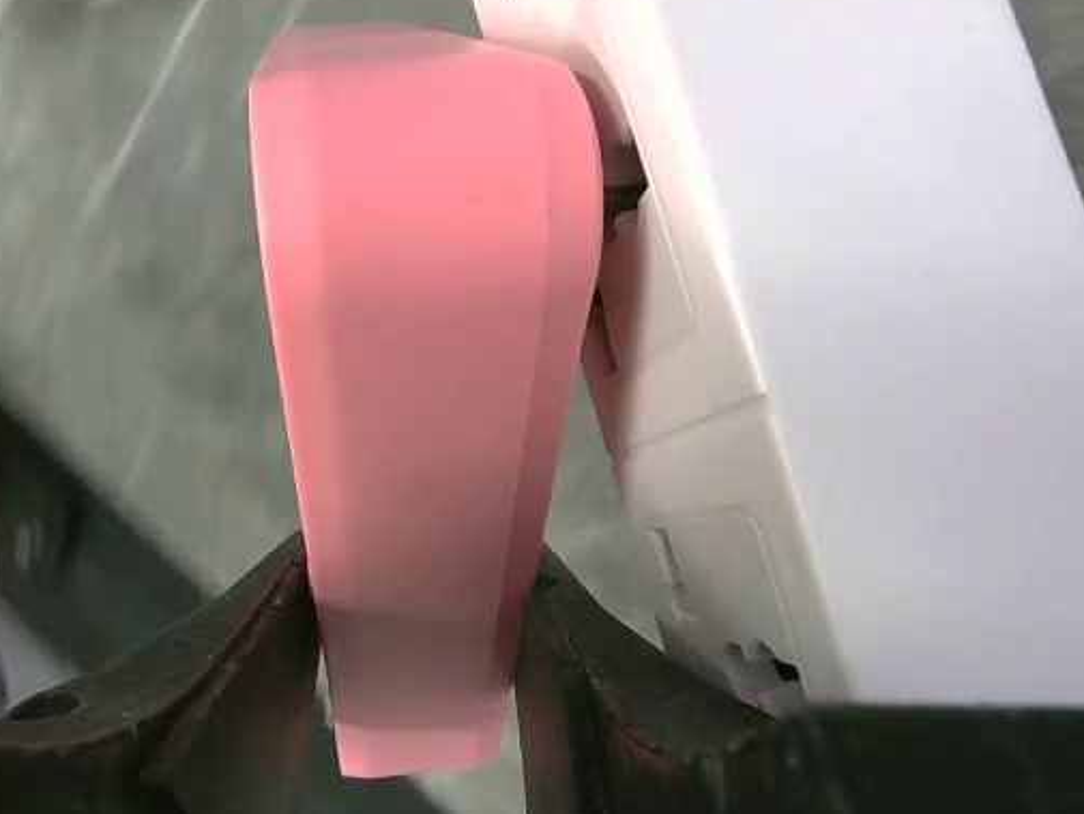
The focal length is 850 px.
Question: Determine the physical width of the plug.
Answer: Around 3.0 cm.

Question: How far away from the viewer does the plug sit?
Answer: Around 8.2 cm.

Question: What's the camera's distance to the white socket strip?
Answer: Around 6.7 cm.

